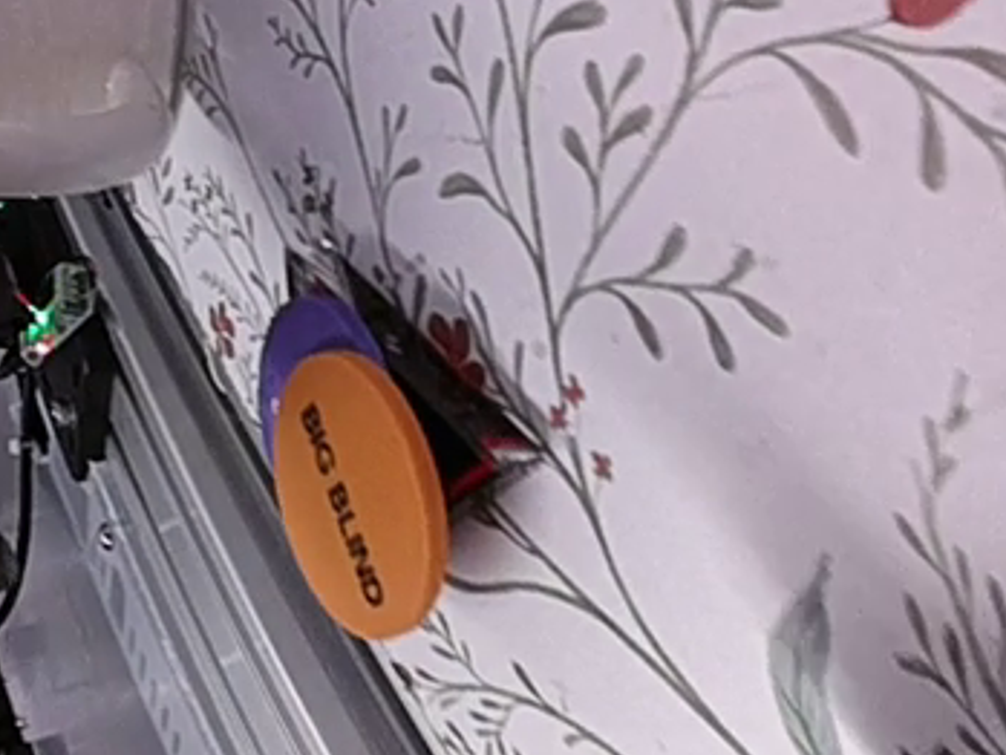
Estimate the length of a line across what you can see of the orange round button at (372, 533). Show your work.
Real size ≈ 4.6 cm
Opposite edges: (314, 359), (405, 632)
Apparent size = √((405 − 314)² + (632 − 359)²) = 288 px
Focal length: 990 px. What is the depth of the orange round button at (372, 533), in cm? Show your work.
Depth = focal length × real size / apparent size = 990 × 4.6 / 288 = 15.8 cm
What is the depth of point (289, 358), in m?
0.176
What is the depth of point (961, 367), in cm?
8.5
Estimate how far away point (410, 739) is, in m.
0.208
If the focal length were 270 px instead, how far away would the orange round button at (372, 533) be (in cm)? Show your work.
Depth = focal length × real size / apparent size = 270 × 4.6 / 288 = 4.3 cm
